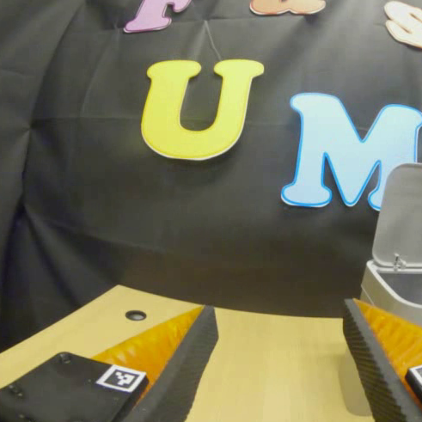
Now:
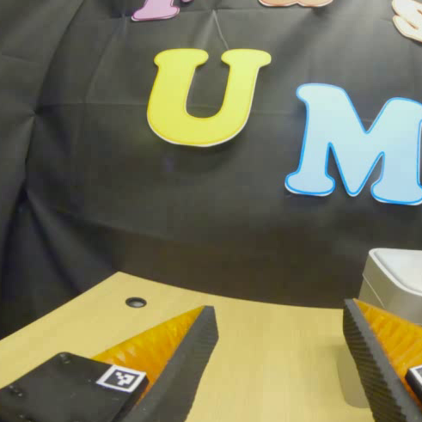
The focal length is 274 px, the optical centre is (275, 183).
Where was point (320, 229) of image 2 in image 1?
[318, 240]
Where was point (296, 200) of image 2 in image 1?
[292, 212]
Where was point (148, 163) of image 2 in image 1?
[144, 177]
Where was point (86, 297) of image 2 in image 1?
[86, 310]
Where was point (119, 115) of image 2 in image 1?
[113, 129]
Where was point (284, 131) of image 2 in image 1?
[279, 143]
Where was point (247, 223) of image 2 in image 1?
[244, 236]
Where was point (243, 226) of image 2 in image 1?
[241, 238]
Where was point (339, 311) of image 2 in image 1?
[339, 319]
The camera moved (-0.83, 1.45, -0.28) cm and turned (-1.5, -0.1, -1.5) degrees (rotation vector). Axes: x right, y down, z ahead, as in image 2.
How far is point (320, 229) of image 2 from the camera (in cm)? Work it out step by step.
Match in image 1: (318, 240)
Lens distortion: too large to triangulate
Depth ≈ 67.0 cm
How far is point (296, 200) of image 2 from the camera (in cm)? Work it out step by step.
Match in image 1: (292, 212)
Lens distortion: too large to triangulate
Depth ≈ 66.7 cm
